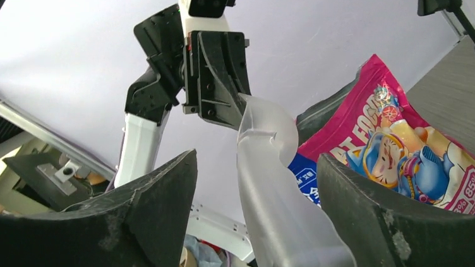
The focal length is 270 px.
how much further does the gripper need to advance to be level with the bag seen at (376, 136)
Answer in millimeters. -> 150 millimeters
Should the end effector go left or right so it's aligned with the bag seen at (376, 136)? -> Right
